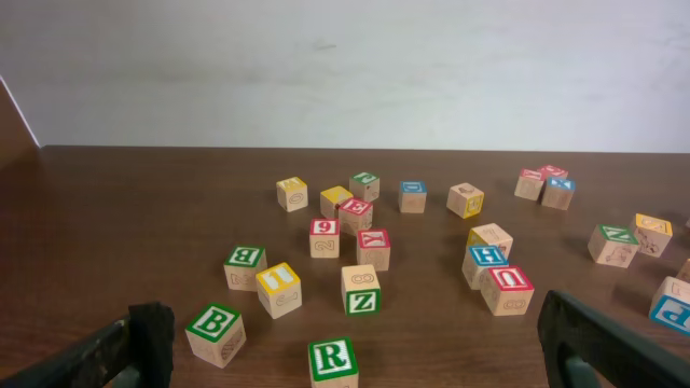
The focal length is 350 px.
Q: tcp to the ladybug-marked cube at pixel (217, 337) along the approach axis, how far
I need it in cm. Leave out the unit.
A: 10.7
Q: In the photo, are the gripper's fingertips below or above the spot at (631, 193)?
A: below
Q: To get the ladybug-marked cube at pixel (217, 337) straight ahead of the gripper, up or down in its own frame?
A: down
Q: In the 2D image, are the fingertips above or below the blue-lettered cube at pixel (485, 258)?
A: below
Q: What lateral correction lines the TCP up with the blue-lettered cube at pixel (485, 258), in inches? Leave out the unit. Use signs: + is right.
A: 5.2
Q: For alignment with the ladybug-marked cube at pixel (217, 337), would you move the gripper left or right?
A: left
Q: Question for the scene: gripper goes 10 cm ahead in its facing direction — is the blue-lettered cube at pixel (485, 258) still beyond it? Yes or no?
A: yes
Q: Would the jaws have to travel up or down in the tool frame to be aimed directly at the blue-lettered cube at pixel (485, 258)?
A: down
